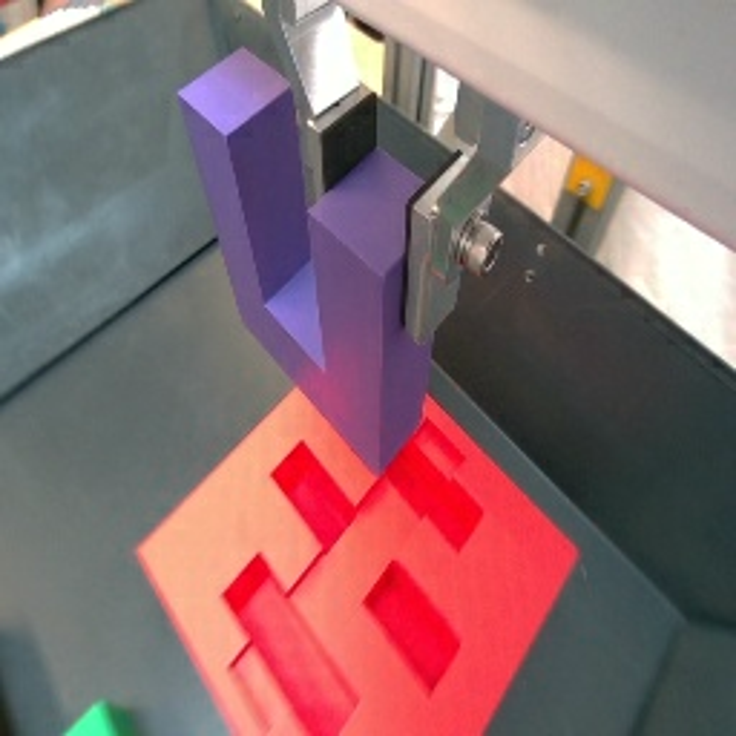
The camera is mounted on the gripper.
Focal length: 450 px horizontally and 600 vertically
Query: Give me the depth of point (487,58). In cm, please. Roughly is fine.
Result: Looks like 7 centimetres.
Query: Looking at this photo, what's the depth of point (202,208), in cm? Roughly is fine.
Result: Depth: 53 centimetres.
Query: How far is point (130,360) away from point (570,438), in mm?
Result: I'd say 427 millimetres.
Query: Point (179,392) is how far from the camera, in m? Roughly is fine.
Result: 0.45 metres from the camera.
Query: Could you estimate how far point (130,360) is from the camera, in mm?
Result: Looks like 460 millimetres.
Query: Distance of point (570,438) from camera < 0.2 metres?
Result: No
